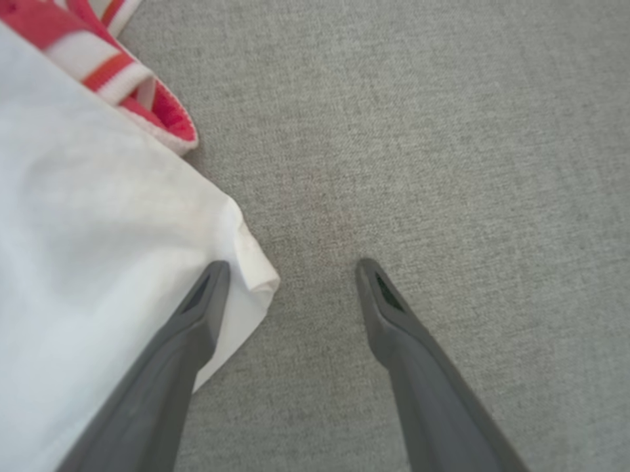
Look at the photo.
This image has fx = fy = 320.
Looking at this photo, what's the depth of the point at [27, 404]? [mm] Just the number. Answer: 87
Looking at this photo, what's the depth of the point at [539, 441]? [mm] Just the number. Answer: 96
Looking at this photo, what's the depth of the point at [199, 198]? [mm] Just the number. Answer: 99
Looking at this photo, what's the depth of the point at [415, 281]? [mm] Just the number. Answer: 103
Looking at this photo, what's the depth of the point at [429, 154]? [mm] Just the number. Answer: 113
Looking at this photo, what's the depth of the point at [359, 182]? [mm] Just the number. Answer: 109
